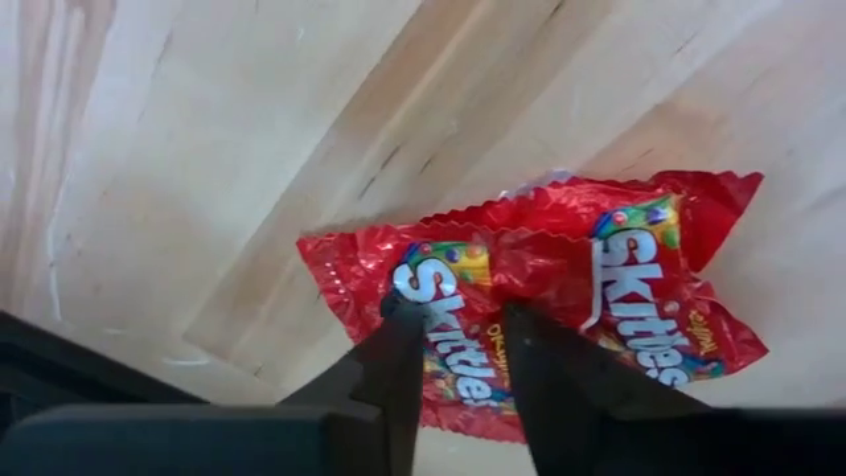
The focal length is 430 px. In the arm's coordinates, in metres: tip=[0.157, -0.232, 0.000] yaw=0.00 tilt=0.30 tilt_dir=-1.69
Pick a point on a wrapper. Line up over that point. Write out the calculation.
Wrapper: pixel (461, 347)
Spot straight below the gripper: (466, 316)
Offset right in the picture ~ -0.001 m
Offset up in the picture ~ -0.002 m
Picture right, in the arm's axes = (cos(yaw), sin(yaw)) = (cos(0.00), sin(0.00)) = (1.000, 0.000)
Picture up, in the arm's axes = (-sin(yaw), cos(yaw)) = (0.000, 1.000)
Move = offset right * picture right + offset up * picture up = -0.001 * (1.000, 0.000) + (-0.002) * (0.000, 1.000) = (-0.001, -0.002) m
Target = tip + move = (0.157, -0.232) + (-0.001, -0.002) = (0.156, -0.234) m
Distance to move = sqrt((-0.001)**2 + (-0.002)**2) = 0.002 m
Lined up before the move (within 0.02 m)? 0.002 < 0.02, so yes
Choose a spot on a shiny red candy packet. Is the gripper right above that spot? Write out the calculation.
Shiny red candy packet: pixel (635, 291)
Spot straight below the gripper: (466, 316)
Offset right in the picture ~ 0.035 m
Offset up in the picture ~ 0.018 m
Picture right, in the arm's axes = (cos(yaw), sin(yaw)) = (cos(0.00), sin(0.00)) = (1.000, 0.000)
Picture up, in the arm's axes = (-sin(yaw), cos(yaw)) = (0.000, 1.000)
Move = offset right * picture right + offset up * picture up = 0.035 * (1.000, 0.000) + 0.018 * (0.000, 1.000) = (0.035, 0.018) m
Target = tip + move = (0.157, -0.232) + (0.035, 0.018) = (0.192, -0.214) m
Distance to move = sqrt(0.035**2 + 0.018**2) = 0.039 m
Lined up (within 0.02 m)? 0.039 >= 0.02, so no
